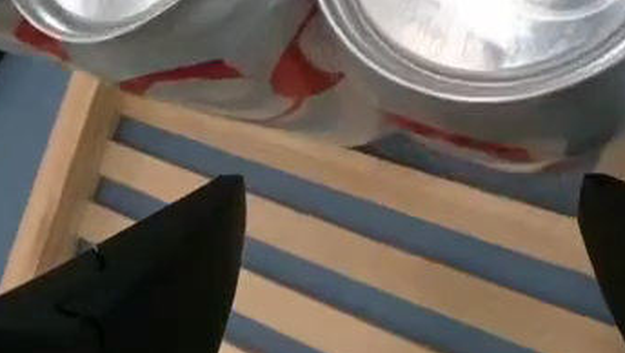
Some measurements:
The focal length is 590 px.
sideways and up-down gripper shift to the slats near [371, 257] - 0.5 centimetres left, then 7.3 centimetres down
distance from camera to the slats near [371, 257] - 21.6 centimetres
